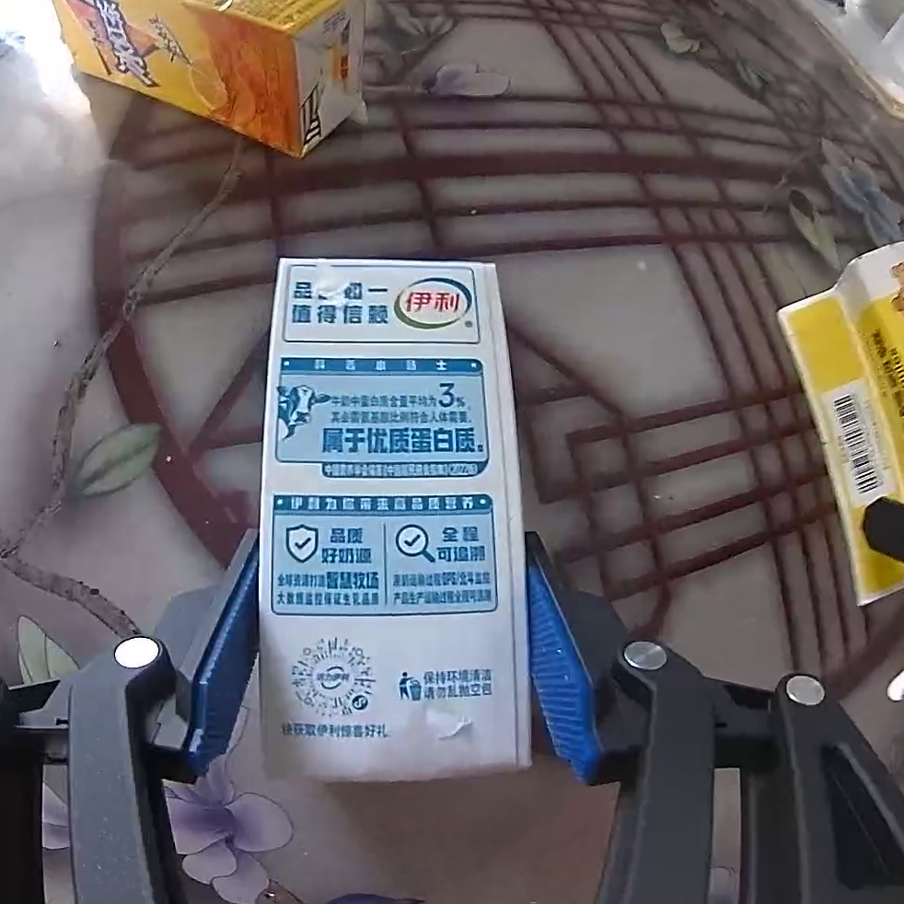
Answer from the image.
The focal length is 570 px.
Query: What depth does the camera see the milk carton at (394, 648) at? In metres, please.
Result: Around 0.096 m
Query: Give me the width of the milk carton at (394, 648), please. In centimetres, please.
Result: Around 5.0 cm
